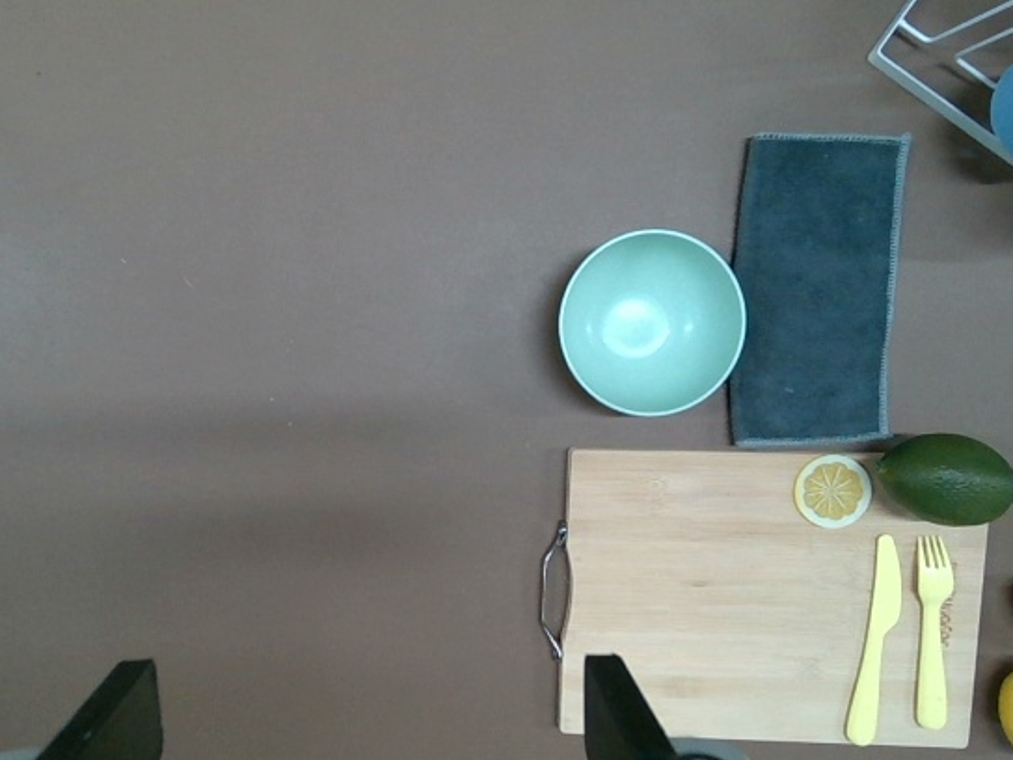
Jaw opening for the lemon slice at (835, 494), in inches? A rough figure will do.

2 inches

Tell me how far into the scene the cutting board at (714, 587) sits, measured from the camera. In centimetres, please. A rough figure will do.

57 centimetres

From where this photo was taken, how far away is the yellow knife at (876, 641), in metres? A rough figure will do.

0.57 metres

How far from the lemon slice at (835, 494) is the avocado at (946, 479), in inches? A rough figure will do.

3 inches

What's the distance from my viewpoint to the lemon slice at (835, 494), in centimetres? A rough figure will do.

56 centimetres

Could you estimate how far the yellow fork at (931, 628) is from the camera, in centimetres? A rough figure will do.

57 centimetres

